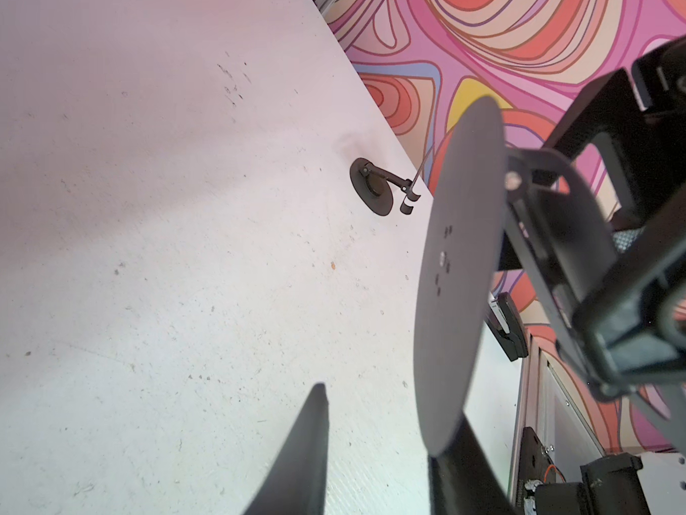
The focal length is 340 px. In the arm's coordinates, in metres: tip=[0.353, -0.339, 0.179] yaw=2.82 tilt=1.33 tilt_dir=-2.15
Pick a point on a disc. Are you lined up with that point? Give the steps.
Disc: at (372, 188)
Spot straight below the gripper: (366, 402)
Error right in the image ~ 0.161 m
Error up in the image ~ 0.308 m
Image right, in the arm's axes = (cos(yaw), sin(yaw)) = (cos(2.82), sin(2.82)) = (-0.949, 0.316)
Image up, in the arm's axes = (-sin(yaw), cos(yaw)) = (-0.316, -0.949)
Move = error right * image right + error up * image up = 0.161 * (-0.949, 0.316) + 0.308 * (-0.316, -0.949) = (-0.250, -0.241) m
Target = tip + move = (0.353, -0.339) + (-0.250, -0.241) = (0.103, -0.580) m
Length of the move = sqrt((-0.250)**2 + (-0.241)**2) = 0.347 m
Lined up (within 0.02 m)? 0.347 >= 0.02, so no
